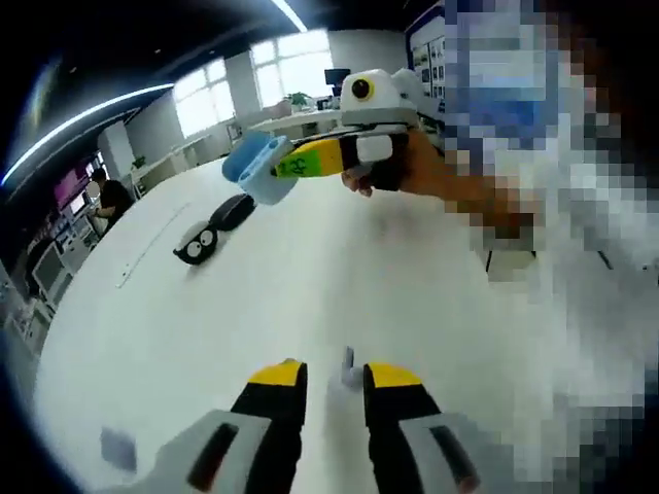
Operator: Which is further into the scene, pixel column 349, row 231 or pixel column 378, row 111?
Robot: pixel column 349, row 231
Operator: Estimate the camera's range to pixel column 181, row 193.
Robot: ~54.4 cm
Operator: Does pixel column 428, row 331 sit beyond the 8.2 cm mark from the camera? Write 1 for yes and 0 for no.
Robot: 1
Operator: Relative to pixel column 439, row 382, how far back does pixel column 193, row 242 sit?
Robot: ~11.2 cm
